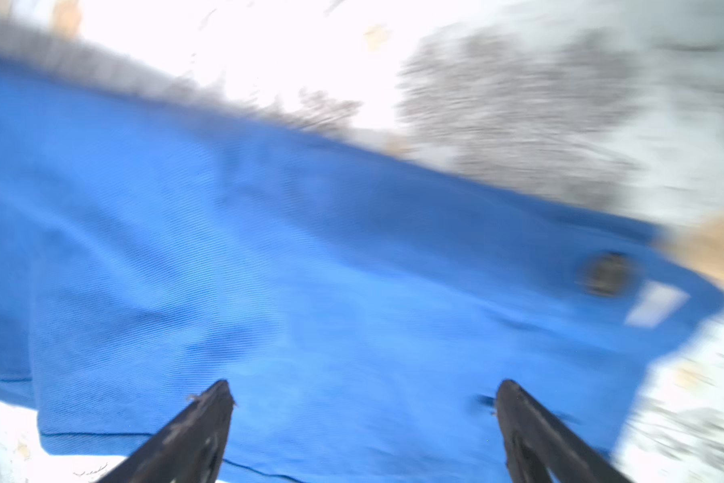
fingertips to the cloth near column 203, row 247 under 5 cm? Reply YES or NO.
NO
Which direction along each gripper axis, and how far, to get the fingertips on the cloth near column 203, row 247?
8.5 cm left, then 2.2 cm up, then 6.2 cm forward
